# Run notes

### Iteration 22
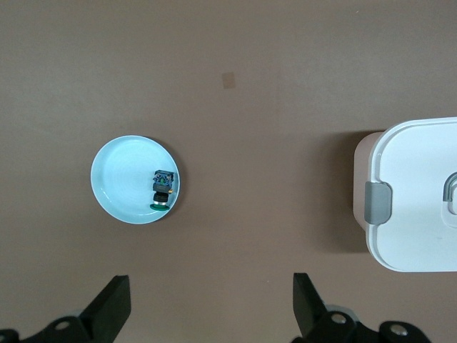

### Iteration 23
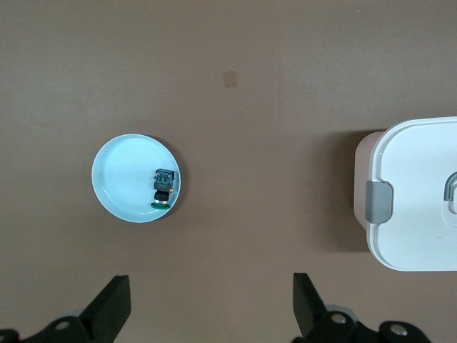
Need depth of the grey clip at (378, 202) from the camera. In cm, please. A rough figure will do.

41 centimetres

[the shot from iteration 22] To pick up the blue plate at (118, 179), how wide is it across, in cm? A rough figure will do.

19 centimetres

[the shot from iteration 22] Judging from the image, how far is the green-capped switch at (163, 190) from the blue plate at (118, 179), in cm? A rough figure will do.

11 centimetres

